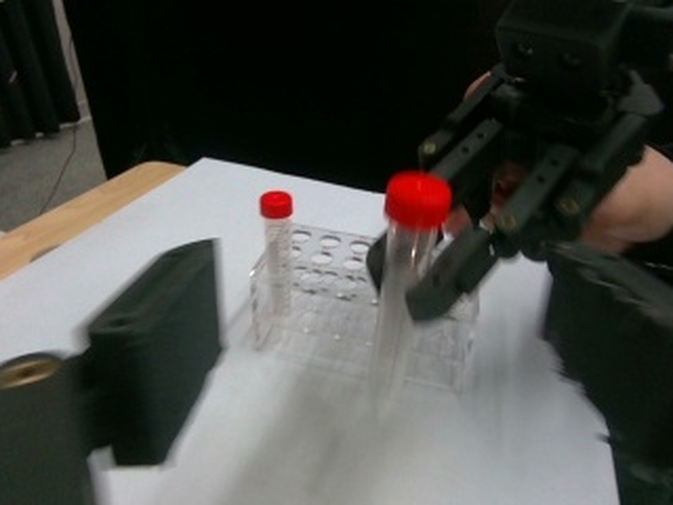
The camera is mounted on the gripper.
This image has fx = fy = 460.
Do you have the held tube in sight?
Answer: yes
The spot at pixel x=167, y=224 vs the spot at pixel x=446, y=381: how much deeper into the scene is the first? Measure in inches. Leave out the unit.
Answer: 6.6
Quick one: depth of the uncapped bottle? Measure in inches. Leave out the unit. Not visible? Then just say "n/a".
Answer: n/a
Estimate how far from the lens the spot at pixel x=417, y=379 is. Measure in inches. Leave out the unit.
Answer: 13.1
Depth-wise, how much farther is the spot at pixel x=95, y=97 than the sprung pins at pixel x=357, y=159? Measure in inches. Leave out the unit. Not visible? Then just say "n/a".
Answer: n/a
